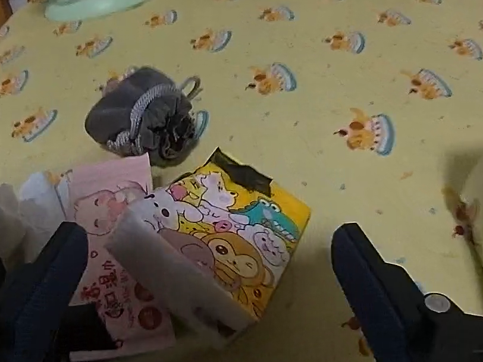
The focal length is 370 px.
Query: Which half, bottom or top, does the grey drawstring pouch at pixel (144, 114) occupy after the frame is given a three-quarter turn anticlockwise?
1: top
2: bottom
Result: 1
Query: Which way must the camera pan, right or left, for the grey drawstring pouch at pixel (144, 114) to arrive at the middle of the frame?
1: right
2: left
Result: 2
